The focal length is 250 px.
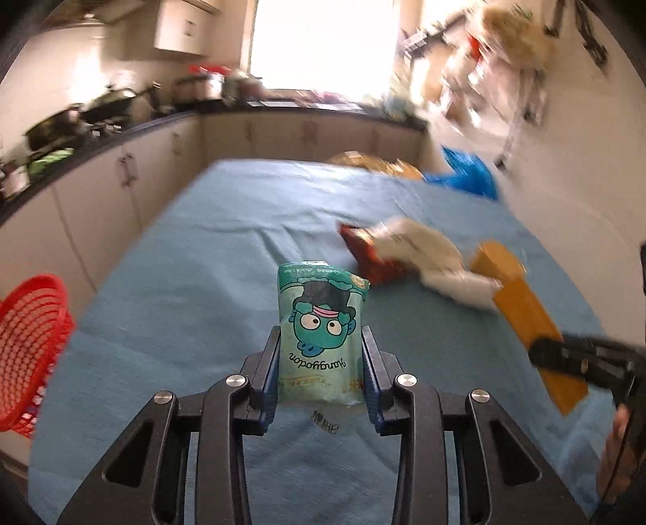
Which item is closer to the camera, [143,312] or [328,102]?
[143,312]

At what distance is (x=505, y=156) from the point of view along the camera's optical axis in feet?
2.01

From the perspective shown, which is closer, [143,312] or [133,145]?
[143,312]

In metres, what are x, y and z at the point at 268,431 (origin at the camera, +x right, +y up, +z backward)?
(-0.030, -0.092, -0.116)

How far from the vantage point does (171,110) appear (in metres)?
1.16

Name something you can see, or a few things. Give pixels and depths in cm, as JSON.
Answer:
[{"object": "teal packet", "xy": [321, 335], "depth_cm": 10.2}, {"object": "tabletop", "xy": [226, 259], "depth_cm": 22.7}]

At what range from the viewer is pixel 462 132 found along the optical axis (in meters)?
0.89

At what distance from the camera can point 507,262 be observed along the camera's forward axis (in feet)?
0.78

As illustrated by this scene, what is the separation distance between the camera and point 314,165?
1.586ft

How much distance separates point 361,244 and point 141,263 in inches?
8.70

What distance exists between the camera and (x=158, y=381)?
12.3cm

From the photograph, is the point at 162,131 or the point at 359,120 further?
the point at 359,120

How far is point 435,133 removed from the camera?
1.16 meters

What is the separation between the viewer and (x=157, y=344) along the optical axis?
14.4 centimetres

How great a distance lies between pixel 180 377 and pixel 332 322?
109 millimetres

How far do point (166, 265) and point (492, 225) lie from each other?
1.708 ft

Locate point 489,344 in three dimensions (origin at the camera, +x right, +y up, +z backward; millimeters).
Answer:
(152, -69, -179)

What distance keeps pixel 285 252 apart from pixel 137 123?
1326 millimetres
